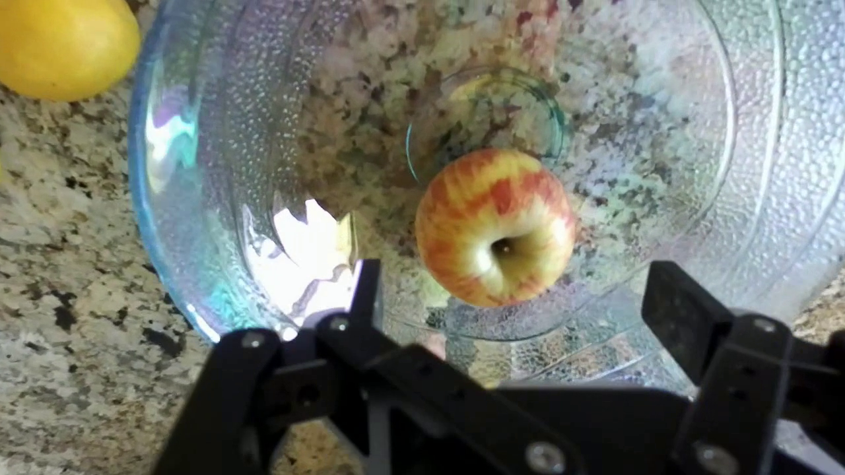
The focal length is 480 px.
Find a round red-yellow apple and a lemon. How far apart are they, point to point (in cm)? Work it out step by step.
Round red-yellow apple: pixel (497, 223), depth ≈ 22.6 cm
Lemon: pixel (68, 38), depth ≈ 19.4 cm
Offset across the image ≈ 19.1 cm
Depth offset = 22.6 - 19.4 = 3.2 cm
Total distance = √(offset across the image² + depth offset²) = √(19.1² + 3.2²) = 19.4 cm
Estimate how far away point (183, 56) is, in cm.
16.2
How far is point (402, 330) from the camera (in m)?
0.33
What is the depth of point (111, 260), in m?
0.32
